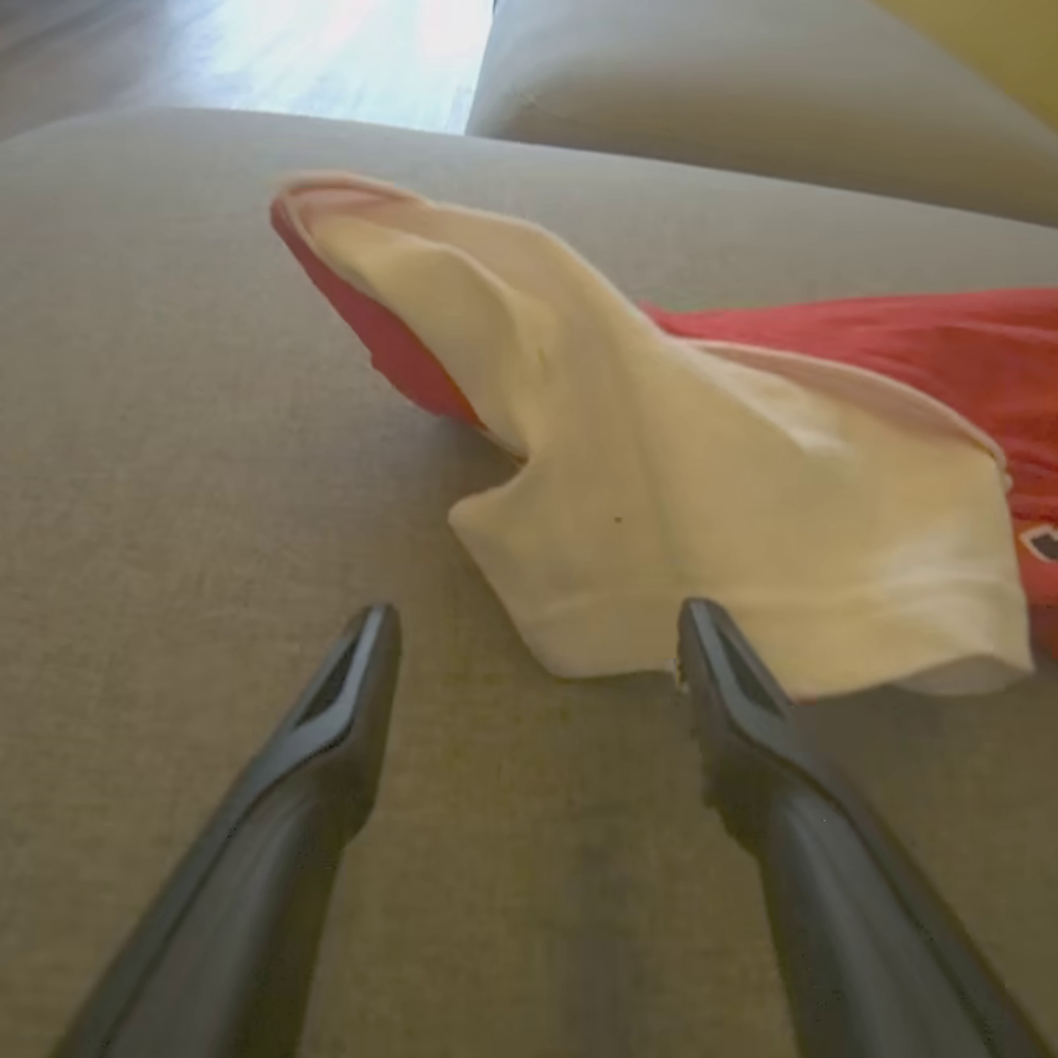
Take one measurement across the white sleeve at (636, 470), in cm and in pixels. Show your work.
Actual size ≈ 6.5 cm
Edges: (550, 670), (693, 342)
Size in the image = √((693 - 550)² + (670 - 342)²) = 358 px
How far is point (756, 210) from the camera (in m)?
0.31
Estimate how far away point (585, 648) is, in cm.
13.5
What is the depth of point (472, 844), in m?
0.12
